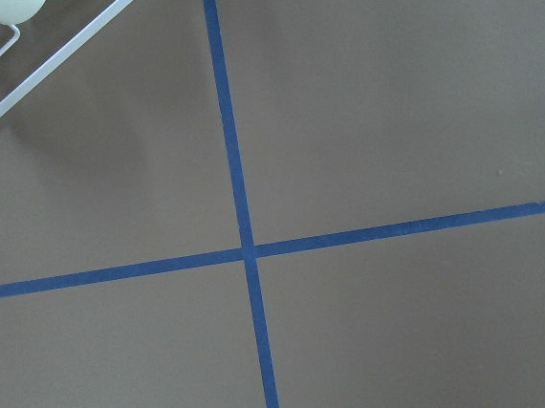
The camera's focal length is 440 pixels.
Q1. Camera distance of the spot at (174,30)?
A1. I'd estimate 34.7 centimeters.

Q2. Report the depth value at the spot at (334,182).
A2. Approximately 35.1 centimeters.

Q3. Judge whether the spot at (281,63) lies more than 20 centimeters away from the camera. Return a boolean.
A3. True

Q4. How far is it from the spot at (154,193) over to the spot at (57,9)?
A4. It's about 16.0 centimeters.

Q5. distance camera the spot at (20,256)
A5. Maybe 34.8 centimeters.

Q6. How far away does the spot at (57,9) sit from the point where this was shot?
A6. 34.4 centimeters from the camera.

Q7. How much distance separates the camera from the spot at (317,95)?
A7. 35.0 centimeters, roughly.

